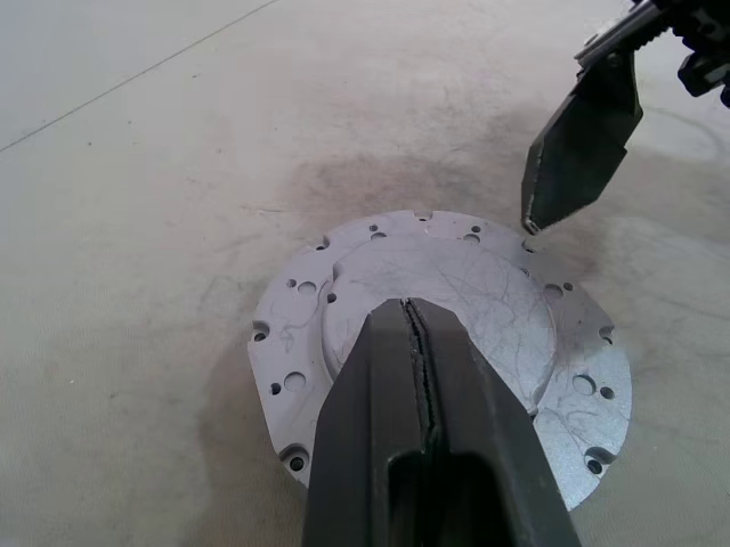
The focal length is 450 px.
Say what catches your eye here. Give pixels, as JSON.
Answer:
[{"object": "lid", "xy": [456, 309]}]

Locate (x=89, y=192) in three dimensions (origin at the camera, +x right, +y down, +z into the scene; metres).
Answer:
(-0.124, -0.038, 0.199)

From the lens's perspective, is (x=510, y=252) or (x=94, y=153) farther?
(x=94, y=153)

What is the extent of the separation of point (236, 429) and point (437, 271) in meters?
0.073

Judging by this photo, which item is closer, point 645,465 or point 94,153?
point 645,465

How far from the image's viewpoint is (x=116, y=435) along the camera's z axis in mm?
125

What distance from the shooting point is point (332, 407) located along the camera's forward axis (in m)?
0.063

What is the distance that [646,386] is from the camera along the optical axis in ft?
0.462

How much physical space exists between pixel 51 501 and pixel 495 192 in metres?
0.192

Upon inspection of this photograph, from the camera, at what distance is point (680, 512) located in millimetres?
115

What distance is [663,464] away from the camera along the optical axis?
124 millimetres

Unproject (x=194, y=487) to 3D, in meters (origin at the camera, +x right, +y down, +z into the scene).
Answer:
(-0.045, 0.056, 0.117)

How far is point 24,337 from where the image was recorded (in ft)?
0.485

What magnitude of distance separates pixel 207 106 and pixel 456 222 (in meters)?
0.177

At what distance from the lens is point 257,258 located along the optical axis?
173mm

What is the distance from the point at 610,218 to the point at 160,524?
20.1 centimetres

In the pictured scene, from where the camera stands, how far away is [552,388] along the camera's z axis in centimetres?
11.0

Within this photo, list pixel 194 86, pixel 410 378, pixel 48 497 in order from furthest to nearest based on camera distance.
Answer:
1. pixel 194 86
2. pixel 48 497
3. pixel 410 378
